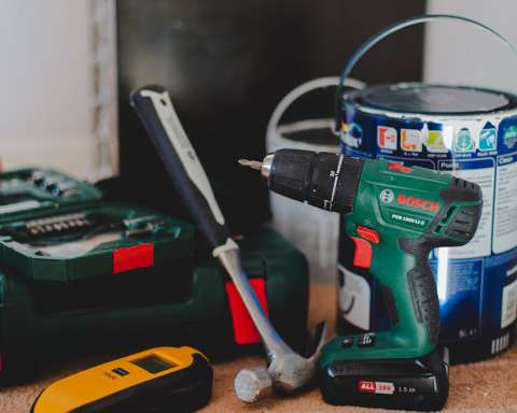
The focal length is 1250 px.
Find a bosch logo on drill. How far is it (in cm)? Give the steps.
Position in the image: (417, 202)
Opposite edges: (396, 198), (438, 208)
Span in the image = √((438 - 396)² + (208 - 198)²) = 43 px
Real span ≈ 3.6 cm
Distance = focal length · real span / span in the image = 1250 · 3.6 / 43 = 104.7 cm
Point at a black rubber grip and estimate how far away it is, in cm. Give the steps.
Position in the image: (180, 168)
Opposite edges: (141, 88), (221, 243)
Span in the image = √((221 - 141)² + (243 - 88)²) = 174 px
Real span ≈ 16.0 cm
Distance = focal length · real span / span in the image = 1250 · 16.0 / 174 = 114.9 cm
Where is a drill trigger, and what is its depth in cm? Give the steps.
Position in the image: (362, 253)
Opposite edges: (359, 238), (366, 268)
Span in the image = √((366 - 359)² + (268 - 238)²) = 31 px
Real span ≈ 2.8 cm
Distance = focal length · real span / span in the image = 1250 · 2.8 / 31 = 112.9 cm
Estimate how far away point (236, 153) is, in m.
1.510
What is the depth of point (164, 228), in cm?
115.7
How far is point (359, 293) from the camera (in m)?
1.183
